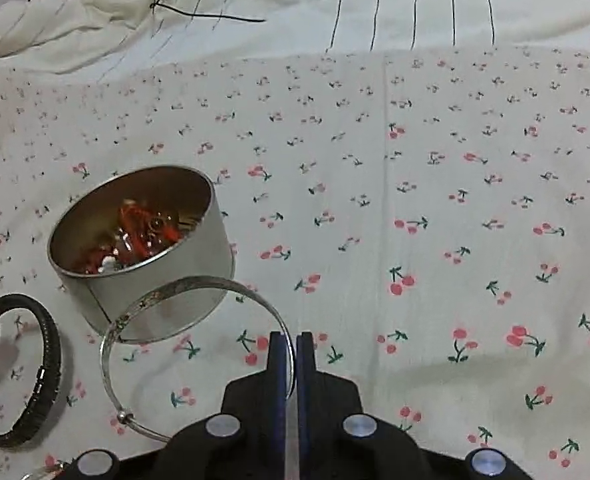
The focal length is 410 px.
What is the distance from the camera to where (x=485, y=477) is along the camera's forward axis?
0.201 ft

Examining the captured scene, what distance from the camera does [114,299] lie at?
7.15 inches

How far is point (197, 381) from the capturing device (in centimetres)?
17.5

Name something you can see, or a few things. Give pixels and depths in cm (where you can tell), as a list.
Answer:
- round silver tin (150, 259)
- thin silver bangle (183, 306)
- black braided bracelet (44, 386)
- rumpled striped duvet (356, 6): 52.3 cm

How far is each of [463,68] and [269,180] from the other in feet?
0.782

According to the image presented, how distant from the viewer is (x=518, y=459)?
4.99 inches

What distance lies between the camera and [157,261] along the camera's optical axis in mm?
179

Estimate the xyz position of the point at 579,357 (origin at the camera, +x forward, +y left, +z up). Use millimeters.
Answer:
(142, -125, -51)

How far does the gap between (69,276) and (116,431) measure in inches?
3.02

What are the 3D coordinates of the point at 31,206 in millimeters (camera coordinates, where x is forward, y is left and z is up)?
(297, 225, 30)

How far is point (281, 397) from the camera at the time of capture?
0.304ft

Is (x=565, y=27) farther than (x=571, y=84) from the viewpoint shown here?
Yes

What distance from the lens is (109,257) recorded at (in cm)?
23.5

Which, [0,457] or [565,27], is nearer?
[0,457]

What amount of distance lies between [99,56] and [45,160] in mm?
411

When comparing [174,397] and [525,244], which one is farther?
[525,244]

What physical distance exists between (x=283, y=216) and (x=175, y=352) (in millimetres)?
110

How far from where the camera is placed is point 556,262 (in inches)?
7.10
